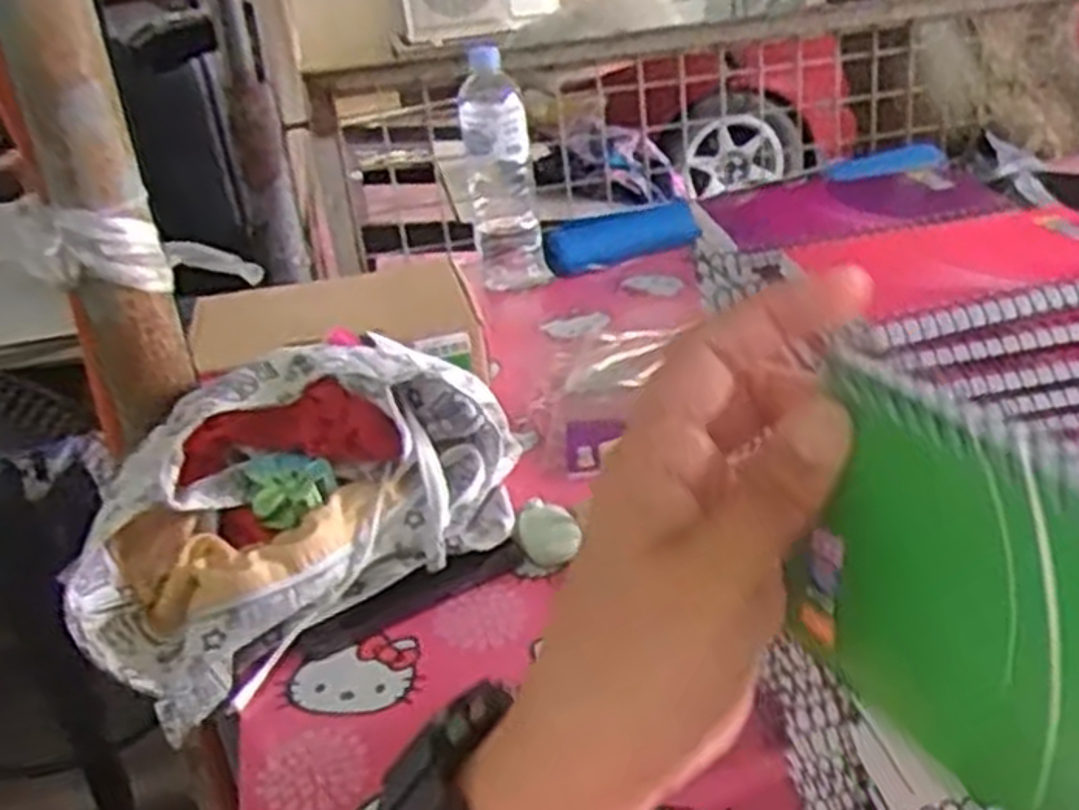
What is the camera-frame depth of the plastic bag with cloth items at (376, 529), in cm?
75.2
